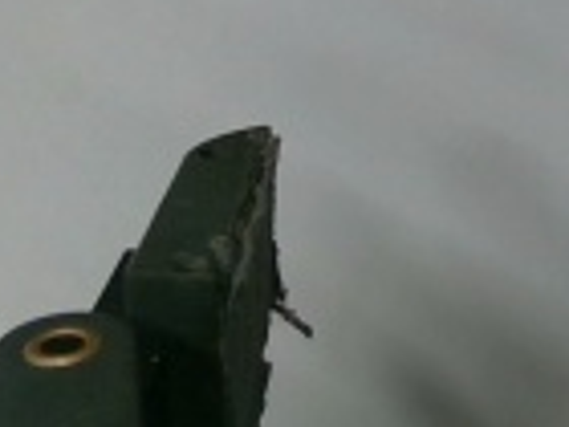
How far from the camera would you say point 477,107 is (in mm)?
162

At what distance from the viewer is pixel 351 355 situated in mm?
146

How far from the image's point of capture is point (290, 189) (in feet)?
0.529

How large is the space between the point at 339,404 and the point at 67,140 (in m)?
0.075

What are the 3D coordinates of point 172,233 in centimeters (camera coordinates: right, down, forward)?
(-0.9, 0.2, 7.7)

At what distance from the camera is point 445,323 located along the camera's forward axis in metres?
0.146

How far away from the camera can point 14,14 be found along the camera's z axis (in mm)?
192

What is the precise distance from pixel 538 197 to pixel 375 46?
0.146 feet

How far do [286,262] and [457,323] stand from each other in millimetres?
31

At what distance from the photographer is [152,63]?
0.180 metres

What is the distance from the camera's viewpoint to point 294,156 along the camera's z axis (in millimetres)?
164

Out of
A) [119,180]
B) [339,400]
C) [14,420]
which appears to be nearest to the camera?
[14,420]

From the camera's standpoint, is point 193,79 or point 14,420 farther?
point 193,79

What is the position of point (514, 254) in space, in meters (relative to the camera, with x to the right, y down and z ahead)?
(0.039, 0.007, 0.148)

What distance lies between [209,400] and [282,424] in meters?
0.073

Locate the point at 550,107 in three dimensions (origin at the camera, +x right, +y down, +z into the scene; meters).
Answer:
(0.049, -0.020, 0.159)

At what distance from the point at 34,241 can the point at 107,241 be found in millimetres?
14

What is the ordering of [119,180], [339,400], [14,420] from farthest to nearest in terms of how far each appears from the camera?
[119,180] → [339,400] → [14,420]

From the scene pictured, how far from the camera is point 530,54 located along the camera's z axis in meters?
0.164

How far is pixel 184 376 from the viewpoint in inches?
2.85

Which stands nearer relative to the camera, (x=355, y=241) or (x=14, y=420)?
(x=14, y=420)

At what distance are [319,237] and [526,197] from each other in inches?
1.46

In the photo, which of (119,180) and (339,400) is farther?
(119,180)
